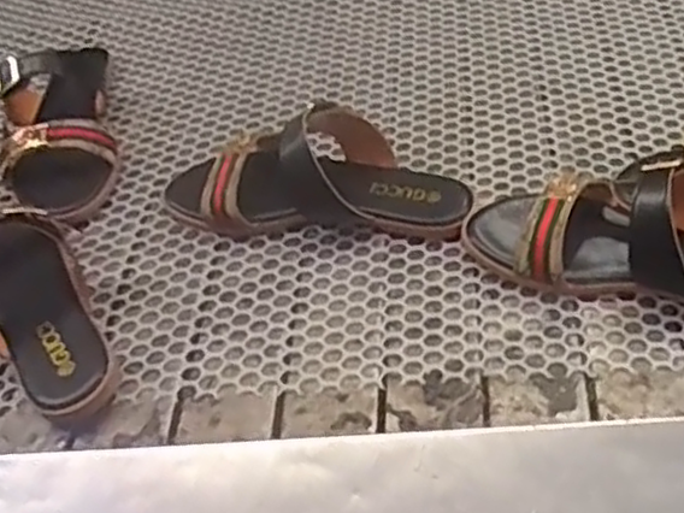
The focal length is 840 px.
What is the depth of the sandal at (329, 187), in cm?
63.2
